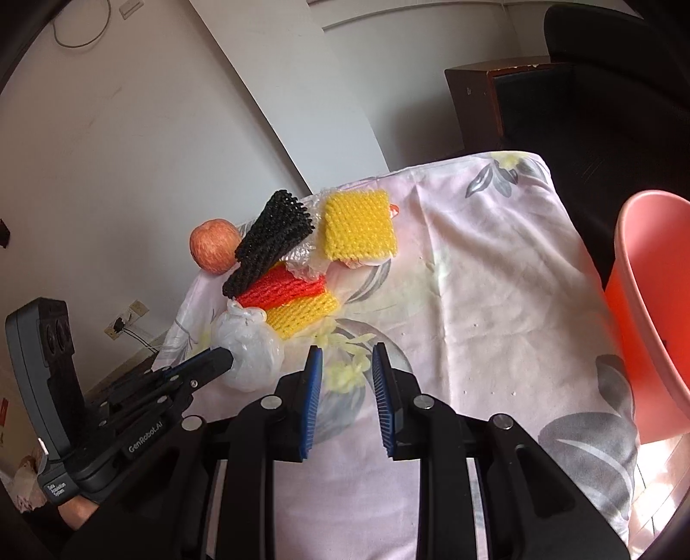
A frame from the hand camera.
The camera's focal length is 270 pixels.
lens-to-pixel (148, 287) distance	100.5 cm
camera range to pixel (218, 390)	23.1 cm
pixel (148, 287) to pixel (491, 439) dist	135.7 cm
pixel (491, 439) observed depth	5.9 cm
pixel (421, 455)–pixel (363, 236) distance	16.1 cm
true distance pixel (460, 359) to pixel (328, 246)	12.7 cm
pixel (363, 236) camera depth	19.9 cm
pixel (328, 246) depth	20.0 cm
